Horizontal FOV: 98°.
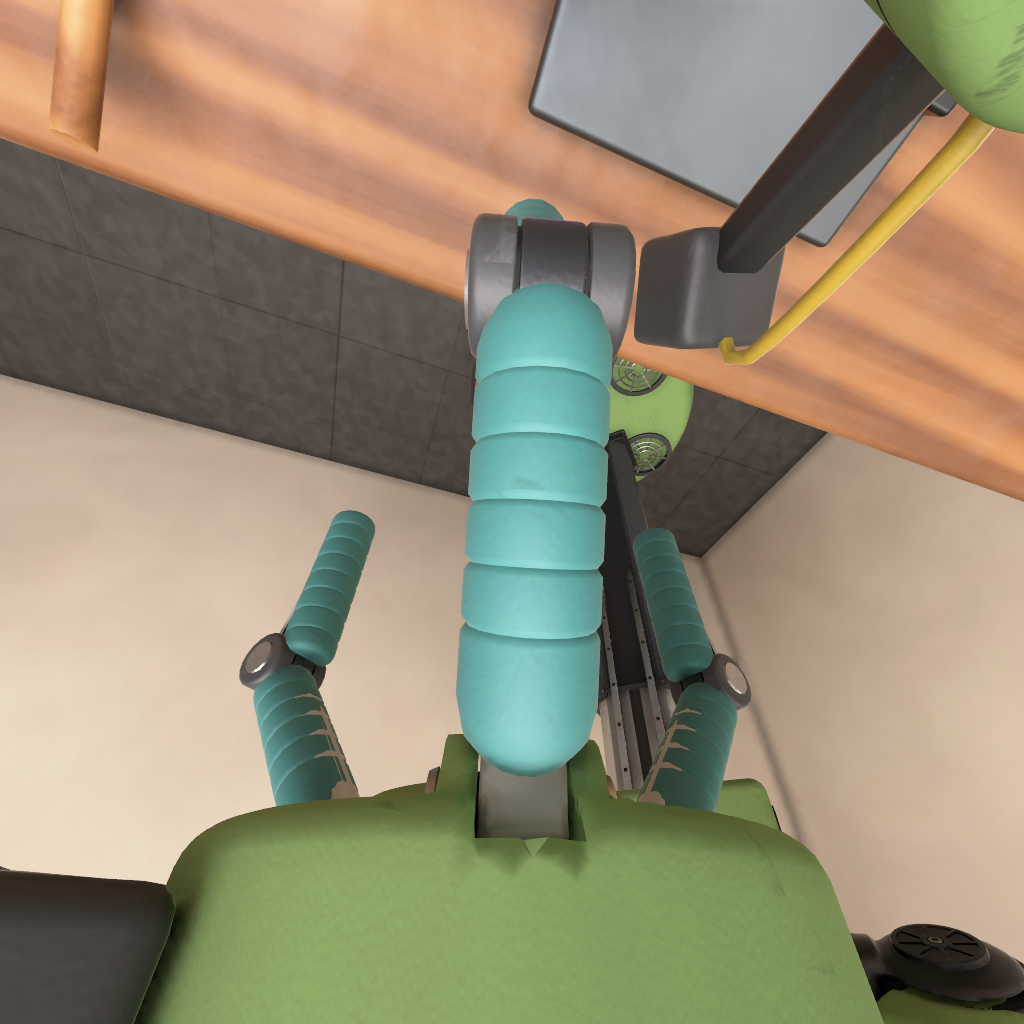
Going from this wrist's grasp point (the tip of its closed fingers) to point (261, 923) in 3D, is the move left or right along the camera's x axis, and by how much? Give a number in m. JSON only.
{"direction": "left", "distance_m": 0.019}

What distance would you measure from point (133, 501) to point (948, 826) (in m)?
1.982

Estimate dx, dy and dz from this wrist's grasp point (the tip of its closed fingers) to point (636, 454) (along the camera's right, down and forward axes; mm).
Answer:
(321, -134, 1018)

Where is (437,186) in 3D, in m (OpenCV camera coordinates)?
(-0.042, -0.182, 0.249)

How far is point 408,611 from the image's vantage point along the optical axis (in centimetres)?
121.7

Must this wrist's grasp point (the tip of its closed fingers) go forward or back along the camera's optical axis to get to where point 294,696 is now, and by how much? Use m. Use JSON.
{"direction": "back", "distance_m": 0.029}

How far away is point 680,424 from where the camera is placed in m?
1.091

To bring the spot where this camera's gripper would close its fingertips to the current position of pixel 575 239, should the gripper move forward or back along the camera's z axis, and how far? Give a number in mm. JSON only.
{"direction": "back", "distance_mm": 88}

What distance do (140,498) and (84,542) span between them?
167 millimetres

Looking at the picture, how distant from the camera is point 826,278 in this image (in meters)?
0.074

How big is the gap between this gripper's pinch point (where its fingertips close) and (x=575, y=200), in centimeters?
20.5

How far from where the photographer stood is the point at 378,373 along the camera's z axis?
127.3 cm

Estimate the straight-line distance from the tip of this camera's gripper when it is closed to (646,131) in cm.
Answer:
20.2

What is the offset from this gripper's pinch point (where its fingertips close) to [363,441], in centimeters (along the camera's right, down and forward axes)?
(-48.0, -21.4, 131.2)

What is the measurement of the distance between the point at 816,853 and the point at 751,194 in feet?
5.007

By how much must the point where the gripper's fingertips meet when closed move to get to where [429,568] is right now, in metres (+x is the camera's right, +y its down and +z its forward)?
(-0.247, 0.184, 1.205)

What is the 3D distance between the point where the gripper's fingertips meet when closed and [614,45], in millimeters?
208

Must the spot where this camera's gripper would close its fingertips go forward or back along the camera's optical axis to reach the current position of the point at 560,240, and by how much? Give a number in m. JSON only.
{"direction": "back", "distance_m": 0.088}

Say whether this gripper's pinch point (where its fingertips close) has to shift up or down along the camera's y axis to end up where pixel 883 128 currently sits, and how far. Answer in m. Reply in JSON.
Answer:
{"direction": "up", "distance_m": 0.042}

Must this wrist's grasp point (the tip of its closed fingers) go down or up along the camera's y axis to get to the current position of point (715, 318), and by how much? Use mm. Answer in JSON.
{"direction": "up", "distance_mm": 28}
